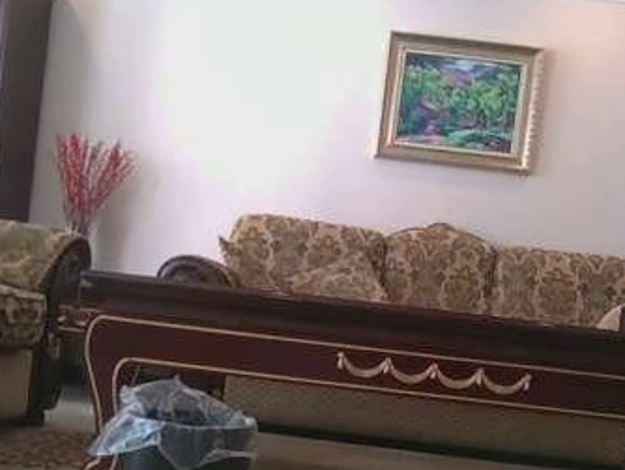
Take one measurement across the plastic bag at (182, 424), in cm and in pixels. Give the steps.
Real size ≈ 22.3 cm
Edge pixels: (117, 414), (253, 436)
Apparent size = √((253 − 117)² + (436 − 414)²) = 138 px
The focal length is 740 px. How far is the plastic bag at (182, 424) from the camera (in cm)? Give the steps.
Distance from the camera = focal length × real size ÷ apparent size = 740 × 22.3 ÷ 138 = 119.6 cm
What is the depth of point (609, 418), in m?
1.73
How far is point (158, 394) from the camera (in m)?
1.30
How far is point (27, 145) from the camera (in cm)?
377.4
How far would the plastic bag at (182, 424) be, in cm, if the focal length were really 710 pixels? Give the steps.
Distance from the camera = focal length × real size ÷ apparent size = 710 × 22.3 ÷ 138 = 114.7 cm
